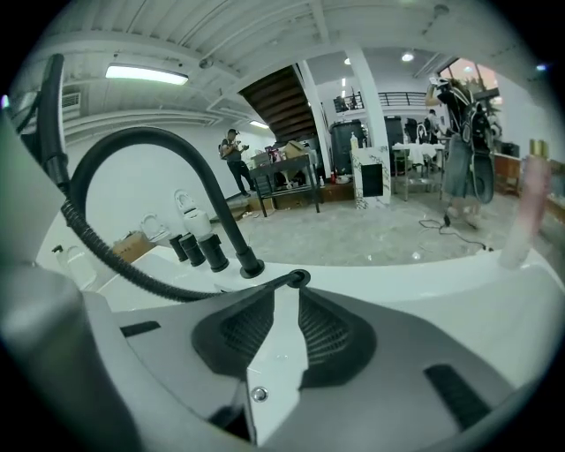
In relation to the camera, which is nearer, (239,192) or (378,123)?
(378,123)

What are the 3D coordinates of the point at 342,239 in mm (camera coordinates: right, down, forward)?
(561, 150, 1223)

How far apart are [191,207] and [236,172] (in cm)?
133.2

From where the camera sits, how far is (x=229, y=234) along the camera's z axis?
0.731ft

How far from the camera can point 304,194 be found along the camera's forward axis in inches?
93.60

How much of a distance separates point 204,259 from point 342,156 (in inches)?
94.96

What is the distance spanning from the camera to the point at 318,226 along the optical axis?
1.57m

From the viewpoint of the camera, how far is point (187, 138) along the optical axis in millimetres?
2371

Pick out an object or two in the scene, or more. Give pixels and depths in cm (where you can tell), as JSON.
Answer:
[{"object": "holder", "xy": [298, 279], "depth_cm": 21.0}, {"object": "hose", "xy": [131, 273]}]

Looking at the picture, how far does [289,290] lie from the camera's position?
0.658 ft

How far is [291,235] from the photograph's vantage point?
1.55m

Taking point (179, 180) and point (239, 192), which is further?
point (239, 192)

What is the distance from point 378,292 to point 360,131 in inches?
98.82

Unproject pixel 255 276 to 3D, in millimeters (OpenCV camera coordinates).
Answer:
(-56, 101, 243)

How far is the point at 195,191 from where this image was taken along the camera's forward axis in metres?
2.66

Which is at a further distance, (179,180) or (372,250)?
(179,180)

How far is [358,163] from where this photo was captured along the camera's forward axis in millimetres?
1448

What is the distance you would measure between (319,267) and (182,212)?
2883mm
